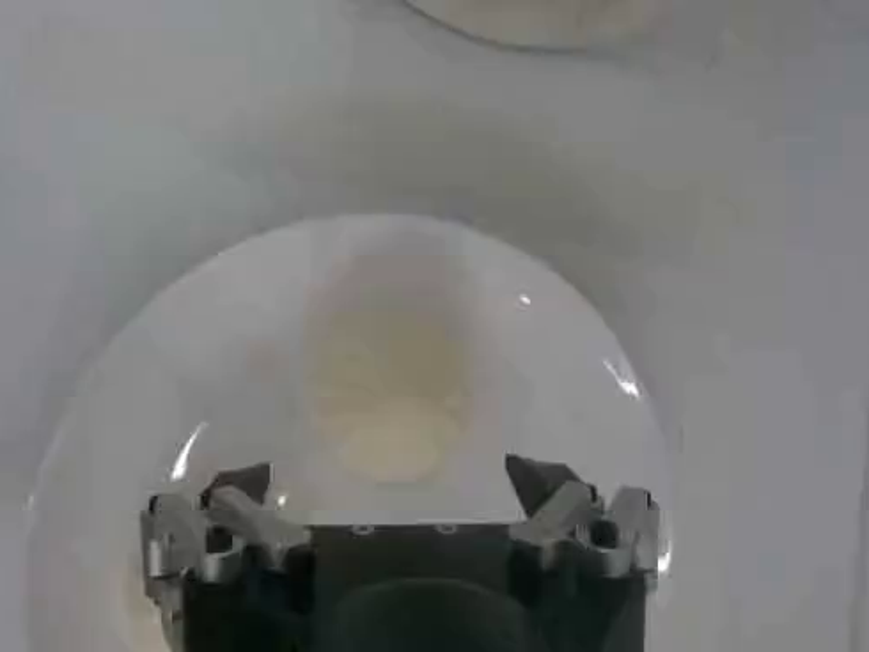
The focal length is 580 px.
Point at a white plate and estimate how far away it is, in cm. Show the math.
Pixel: (398, 294)
Edges: (35, 491), (607, 329)
Size in pixels = sqrt((607 - 35)**2 + (491 - 329)**2) = 594 px
Physical size ~ 27.6 cm
Depth = focal length * physical size / size in pixels = 580 * 27.6 / 594 = 26.9 cm
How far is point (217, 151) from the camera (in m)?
0.273
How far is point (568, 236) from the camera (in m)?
0.318
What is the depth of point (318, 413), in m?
0.278
